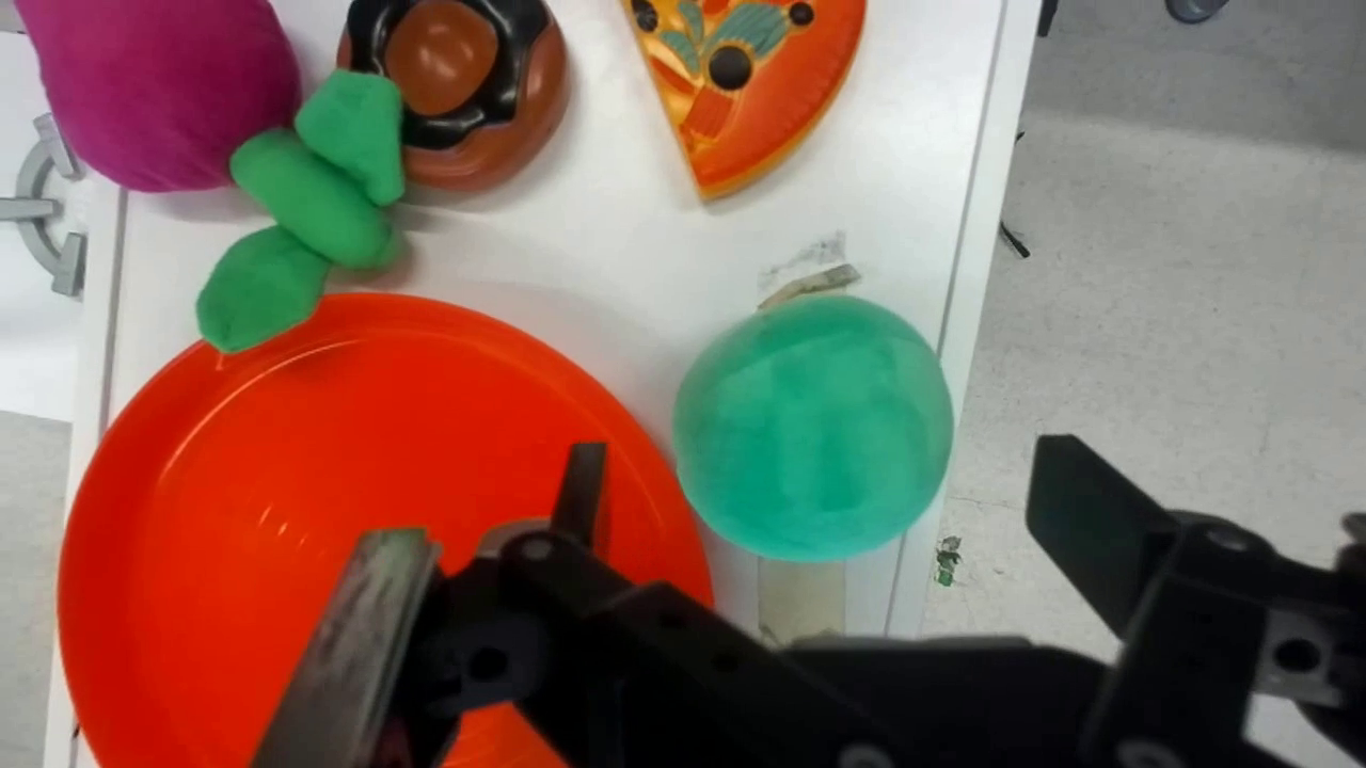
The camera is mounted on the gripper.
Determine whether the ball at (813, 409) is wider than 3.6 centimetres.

yes

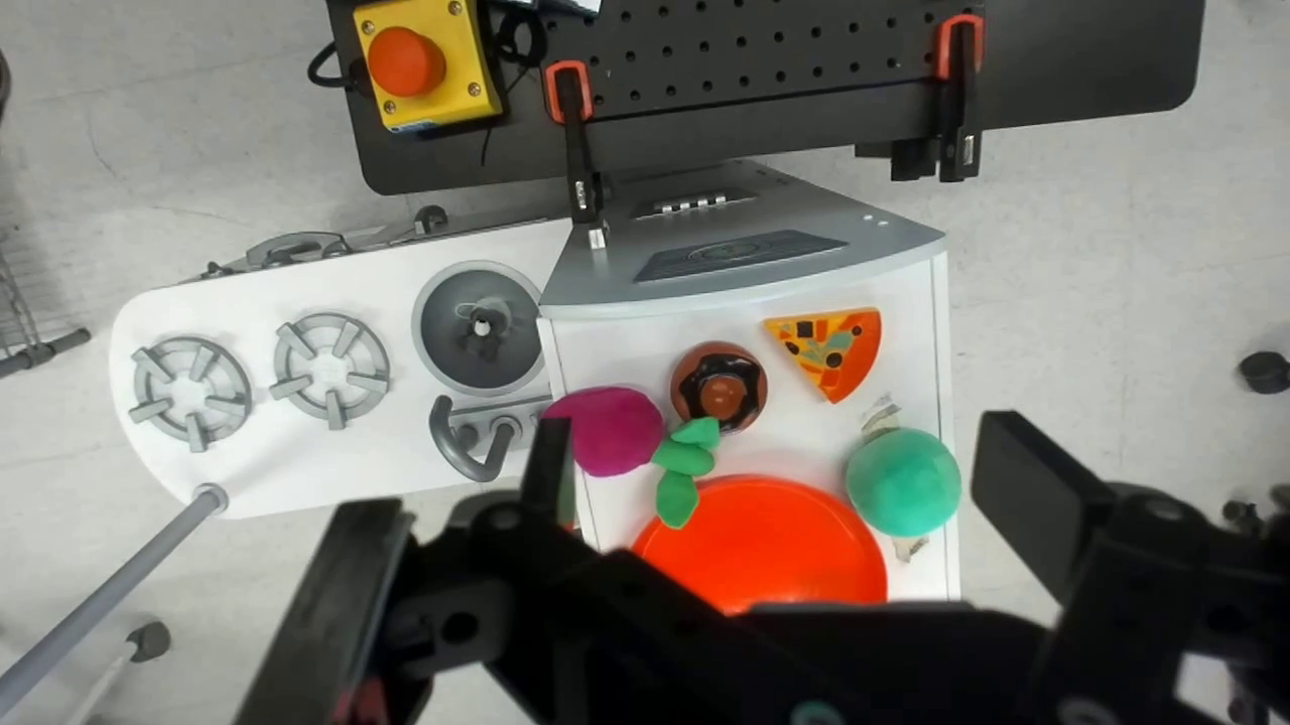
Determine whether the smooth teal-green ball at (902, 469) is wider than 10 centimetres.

no

